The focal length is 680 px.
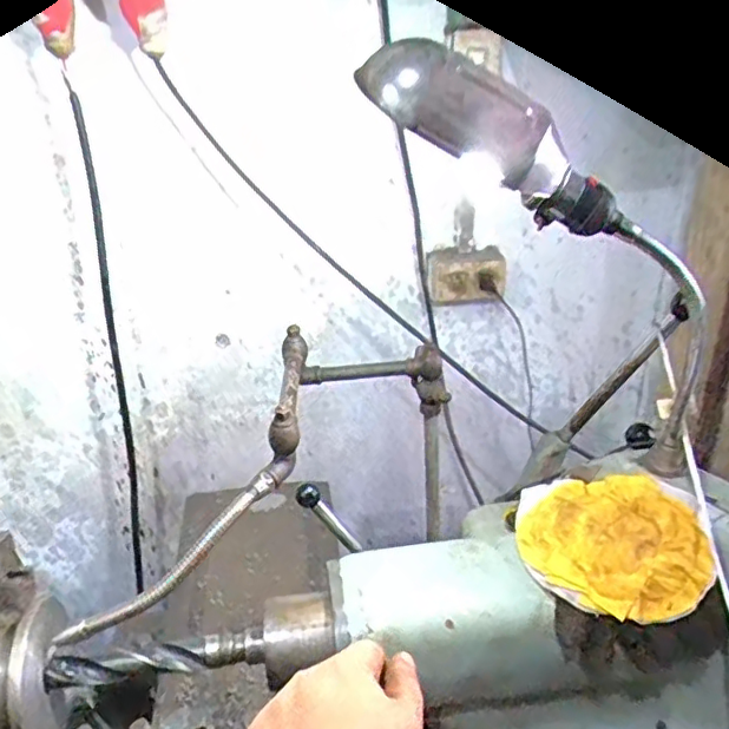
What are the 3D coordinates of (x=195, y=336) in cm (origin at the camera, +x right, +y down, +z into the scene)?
(-28.2, -4.6, 112.6)

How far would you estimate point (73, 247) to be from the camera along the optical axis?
1.033m

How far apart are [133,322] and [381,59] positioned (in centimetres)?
79.6

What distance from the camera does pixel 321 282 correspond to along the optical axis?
111.2cm

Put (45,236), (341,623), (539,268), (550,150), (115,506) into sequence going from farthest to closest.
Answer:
(115,506)
(539,268)
(45,236)
(341,623)
(550,150)

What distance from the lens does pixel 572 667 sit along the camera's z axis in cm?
59.9

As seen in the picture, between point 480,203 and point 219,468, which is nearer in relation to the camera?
point 480,203

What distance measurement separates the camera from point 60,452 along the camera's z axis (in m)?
1.190

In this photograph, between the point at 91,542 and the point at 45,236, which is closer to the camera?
the point at 45,236

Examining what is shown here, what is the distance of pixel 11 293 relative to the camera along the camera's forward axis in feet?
3.459

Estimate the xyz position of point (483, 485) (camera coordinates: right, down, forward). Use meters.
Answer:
(0.235, 0.239, 1.336)

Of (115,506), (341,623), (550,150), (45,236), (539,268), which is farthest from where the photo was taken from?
(115,506)

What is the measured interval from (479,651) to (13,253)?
881 millimetres

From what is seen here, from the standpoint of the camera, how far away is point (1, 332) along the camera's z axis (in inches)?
42.39

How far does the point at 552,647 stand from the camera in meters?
0.588

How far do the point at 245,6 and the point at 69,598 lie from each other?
1097 millimetres

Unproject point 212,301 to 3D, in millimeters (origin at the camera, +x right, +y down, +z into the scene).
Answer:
(-247, -103, 1102)

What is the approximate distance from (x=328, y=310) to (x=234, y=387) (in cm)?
21.5

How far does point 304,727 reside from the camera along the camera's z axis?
0.370 m

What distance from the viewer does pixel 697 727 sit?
0.642m

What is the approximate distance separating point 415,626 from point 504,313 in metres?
0.677

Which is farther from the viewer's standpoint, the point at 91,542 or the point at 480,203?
the point at 91,542

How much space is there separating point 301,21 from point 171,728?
80.6cm
